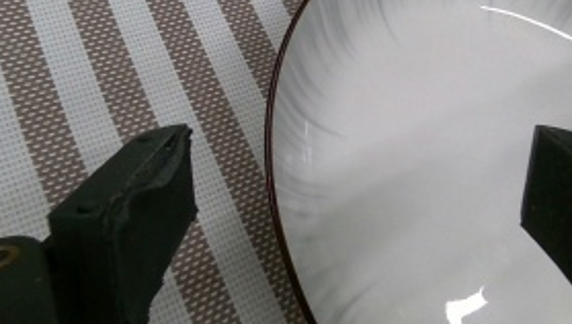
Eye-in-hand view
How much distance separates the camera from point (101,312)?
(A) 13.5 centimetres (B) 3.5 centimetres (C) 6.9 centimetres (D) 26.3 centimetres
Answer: C
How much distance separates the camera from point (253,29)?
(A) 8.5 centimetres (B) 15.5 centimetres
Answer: B
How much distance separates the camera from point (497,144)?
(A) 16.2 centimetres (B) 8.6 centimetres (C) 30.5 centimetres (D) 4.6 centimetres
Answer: A
